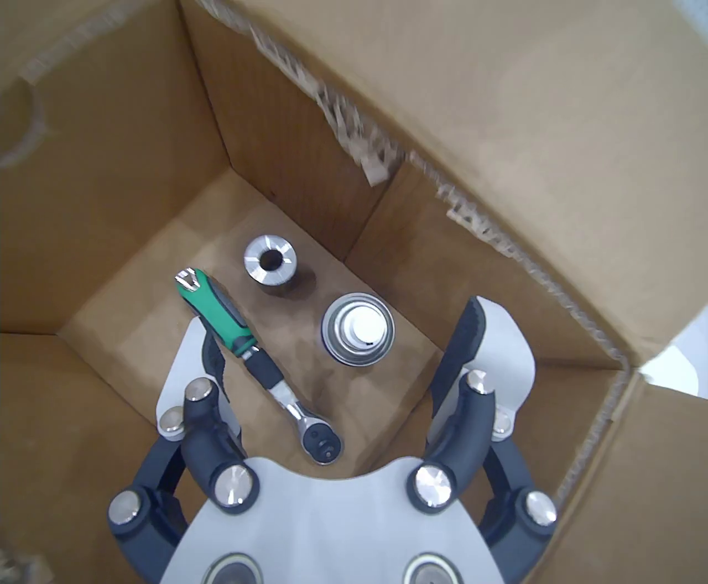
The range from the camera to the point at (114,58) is 12.0 cm.
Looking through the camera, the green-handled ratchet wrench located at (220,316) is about 21.4 cm away.
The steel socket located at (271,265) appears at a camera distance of 21.5 cm.
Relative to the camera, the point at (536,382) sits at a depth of 15.7 cm.
